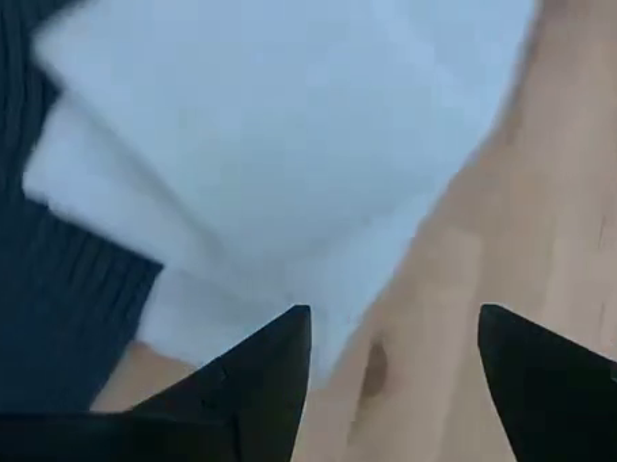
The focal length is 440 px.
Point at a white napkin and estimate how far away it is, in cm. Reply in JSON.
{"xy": [197, 121], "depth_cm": 14.6}
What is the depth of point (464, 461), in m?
0.196
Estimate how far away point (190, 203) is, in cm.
14.7
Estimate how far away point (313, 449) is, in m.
0.168
